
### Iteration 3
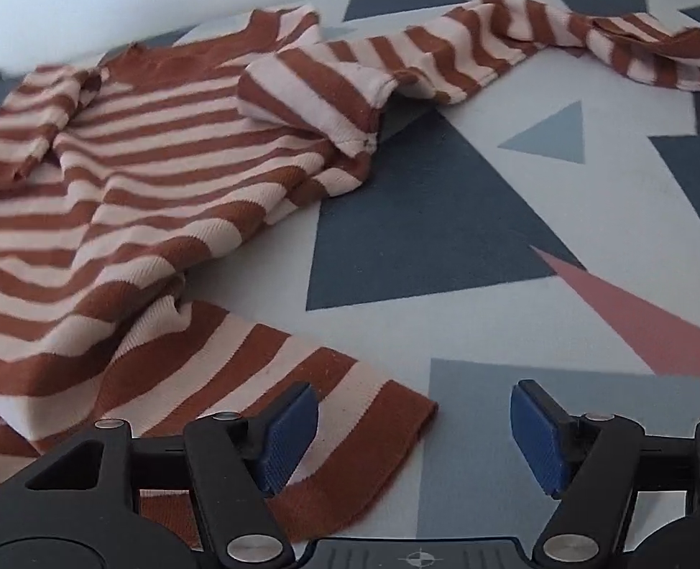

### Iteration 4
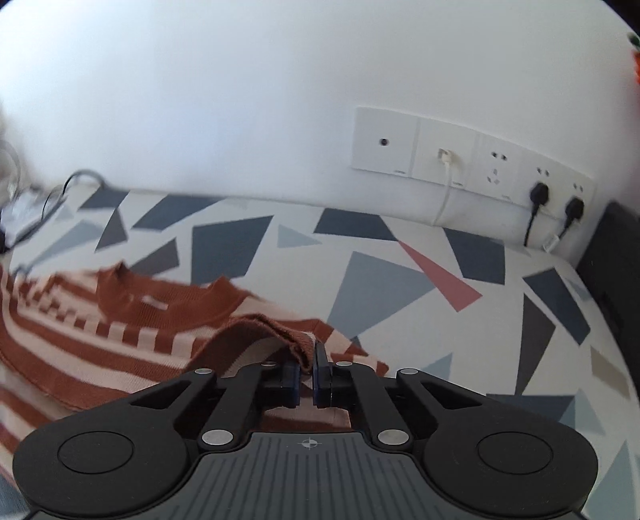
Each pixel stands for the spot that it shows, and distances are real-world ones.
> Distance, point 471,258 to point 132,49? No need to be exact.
Approx. 25 inches.
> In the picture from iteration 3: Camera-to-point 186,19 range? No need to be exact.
Approx. 20 inches.
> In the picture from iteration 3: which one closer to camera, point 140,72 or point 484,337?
Point 484,337.
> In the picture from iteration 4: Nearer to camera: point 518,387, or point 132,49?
Point 518,387.
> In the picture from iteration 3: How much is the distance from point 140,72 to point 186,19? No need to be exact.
Approx. 5 inches.
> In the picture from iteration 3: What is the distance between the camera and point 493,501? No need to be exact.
Approx. 6 inches.
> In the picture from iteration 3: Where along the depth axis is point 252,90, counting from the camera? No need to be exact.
Approx. 11 inches.
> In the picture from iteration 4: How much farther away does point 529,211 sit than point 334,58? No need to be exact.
Approx. 2 inches.
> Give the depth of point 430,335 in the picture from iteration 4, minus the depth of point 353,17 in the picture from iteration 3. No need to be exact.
-7 inches.
